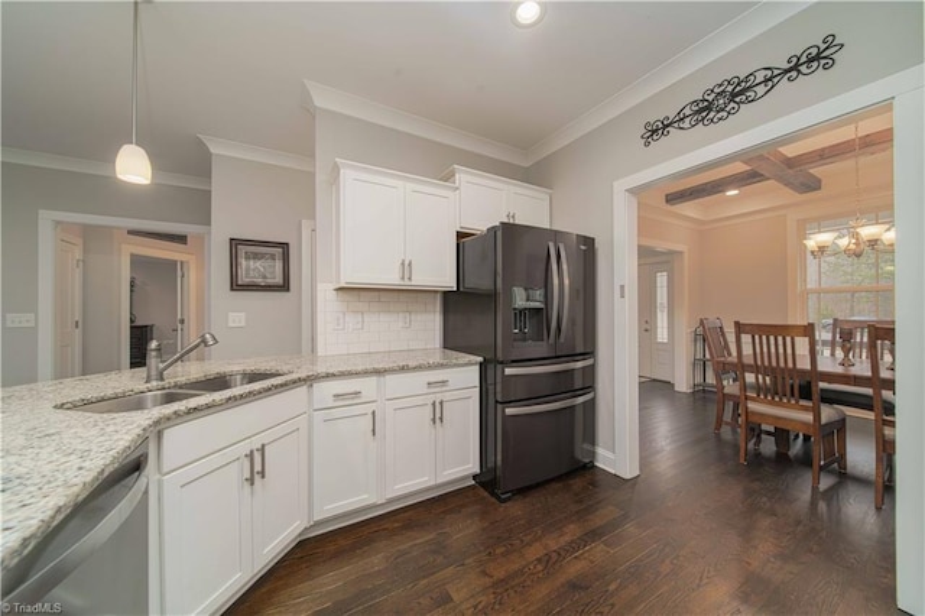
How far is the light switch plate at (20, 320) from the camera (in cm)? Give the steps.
Edges: (5, 320), (35, 320)
Real span ≈ 27.2 cm
Span in pixels = 35 - 5 = 30 px
Focal length ≈ 340 px
Distance from the camera = focal length * real span / span in pixels = 340 * 27.2 / 30 = 308.3 cm
